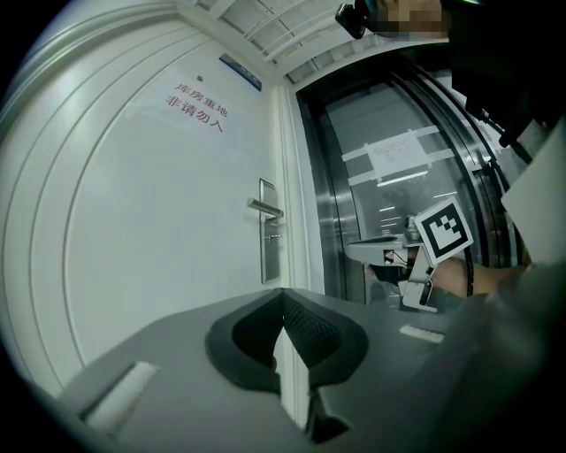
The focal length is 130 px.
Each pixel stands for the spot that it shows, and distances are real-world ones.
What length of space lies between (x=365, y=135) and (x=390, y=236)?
879 mm

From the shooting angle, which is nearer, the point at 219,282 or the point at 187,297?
the point at 187,297

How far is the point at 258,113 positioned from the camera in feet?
1.64

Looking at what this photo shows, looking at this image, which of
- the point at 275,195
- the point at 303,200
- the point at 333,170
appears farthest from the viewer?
the point at 333,170

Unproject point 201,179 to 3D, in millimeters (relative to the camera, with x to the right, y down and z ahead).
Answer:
(-197, -105, 278)

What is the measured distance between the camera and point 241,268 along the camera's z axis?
0.32m

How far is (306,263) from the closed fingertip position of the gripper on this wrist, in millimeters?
382

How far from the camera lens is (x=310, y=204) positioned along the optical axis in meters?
0.66

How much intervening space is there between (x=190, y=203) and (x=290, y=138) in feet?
1.84

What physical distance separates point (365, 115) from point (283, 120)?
0.65 m

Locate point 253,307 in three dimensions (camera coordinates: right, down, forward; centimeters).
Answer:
(-2.0, 5.3, 7.5)

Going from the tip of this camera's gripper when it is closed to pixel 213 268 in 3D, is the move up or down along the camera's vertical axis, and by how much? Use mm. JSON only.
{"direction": "down", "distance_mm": 47}

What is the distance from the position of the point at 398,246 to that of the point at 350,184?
28.20 inches

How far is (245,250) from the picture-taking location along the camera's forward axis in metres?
0.34

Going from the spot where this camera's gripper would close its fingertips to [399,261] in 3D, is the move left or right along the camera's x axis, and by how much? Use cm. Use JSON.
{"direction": "right", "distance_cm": 14.3}

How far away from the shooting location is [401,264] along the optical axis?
0.455ft

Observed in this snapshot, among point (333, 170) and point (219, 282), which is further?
point (333, 170)

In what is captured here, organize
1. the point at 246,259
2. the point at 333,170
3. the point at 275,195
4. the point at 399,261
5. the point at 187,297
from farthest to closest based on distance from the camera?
the point at 333,170, the point at 275,195, the point at 246,259, the point at 187,297, the point at 399,261

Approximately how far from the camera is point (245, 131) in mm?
418

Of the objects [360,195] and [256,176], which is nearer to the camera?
[256,176]

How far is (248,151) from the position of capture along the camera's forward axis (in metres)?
0.41

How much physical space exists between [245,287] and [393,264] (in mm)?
321

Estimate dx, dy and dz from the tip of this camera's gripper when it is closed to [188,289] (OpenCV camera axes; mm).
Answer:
(-199, 79, 107)

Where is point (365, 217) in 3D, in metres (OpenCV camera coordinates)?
(0.451, -0.035, 0.677)

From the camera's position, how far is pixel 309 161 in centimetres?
78.1

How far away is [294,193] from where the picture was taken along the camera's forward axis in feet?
1.71

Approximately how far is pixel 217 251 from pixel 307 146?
2.788ft
